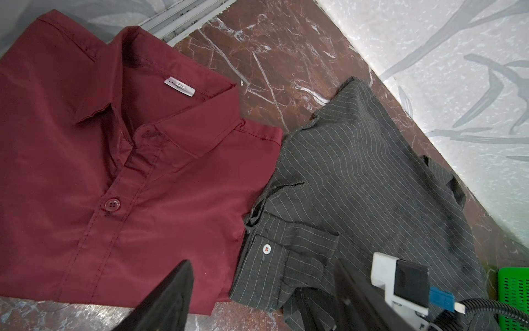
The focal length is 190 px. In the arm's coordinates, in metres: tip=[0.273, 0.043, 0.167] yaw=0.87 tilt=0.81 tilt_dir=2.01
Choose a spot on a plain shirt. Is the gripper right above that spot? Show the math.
Plain shirt: at (114, 171)
Where the gripper would land: (214, 241)
Gap right in the image ~ -0.102 m
Gap up in the image ~ 0.066 m
Image right, in the arm's axes = (cos(yaw), sin(yaw)) = (cos(0.87), sin(0.87)) = (0.645, 0.764)
Image up, in the arm's axes = (-sin(yaw), cos(yaw)) = (-0.764, 0.645)
Move = gap right * image right + gap up * image up = -0.102 * (0.645, 0.764) + 0.066 * (-0.764, 0.645) = (-0.116, -0.035) m
Target = tip + move = (0.273, 0.043) + (-0.116, -0.035) = (0.157, 0.008) m
Distance to move = sqrt((-0.116)**2 + (-0.035)**2) = 0.121 m
Lined up (within 0.02 m)? 0.121 >= 0.02, so no
